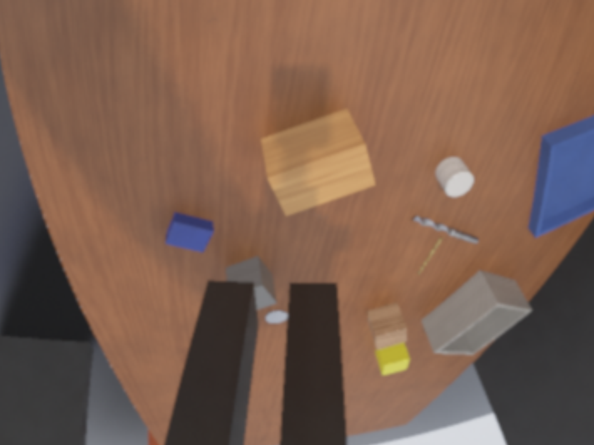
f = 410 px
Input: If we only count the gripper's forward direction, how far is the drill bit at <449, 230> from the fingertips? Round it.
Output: 23 centimetres.
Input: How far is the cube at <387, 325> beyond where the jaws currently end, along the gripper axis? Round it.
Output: 23 centimetres.
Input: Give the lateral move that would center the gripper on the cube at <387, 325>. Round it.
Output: 10 centimetres to the right.
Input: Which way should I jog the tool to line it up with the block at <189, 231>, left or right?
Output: Left.
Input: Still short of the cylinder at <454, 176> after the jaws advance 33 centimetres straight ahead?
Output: No.
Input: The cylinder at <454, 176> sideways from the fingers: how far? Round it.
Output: 12 centimetres to the right.
